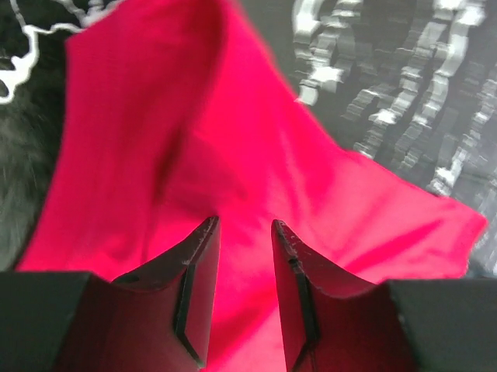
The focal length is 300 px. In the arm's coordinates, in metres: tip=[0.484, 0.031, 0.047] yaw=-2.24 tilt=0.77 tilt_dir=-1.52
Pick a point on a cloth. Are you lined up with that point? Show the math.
Cloth: at (187, 131)
Spot straight below the gripper: (220, 210)
Offset right in the image ≈ -0.015 m
Offset up in the image ≈ 0.044 m
Image right, in the arm's axes = (cos(yaw), sin(yaw)) = (cos(-2.24), sin(-2.24)) = (-0.620, -0.784)
Image up, in the arm's axes = (-sin(yaw), cos(yaw)) = (0.784, -0.620)
Move = offset right × image right + offset up × image up = -0.015 × (-0.620, -0.784) + 0.044 × (0.784, -0.620) = (0.044, -0.016) m
New position = tip + move = (0.484, 0.031) + (0.044, -0.016) = (0.528, 0.015) m
Length of the move = √(0.044² + (-0.016)²) = 0.047 m
Lined up (within 0.02 m)? 0.047 ≥ 0.02, so no
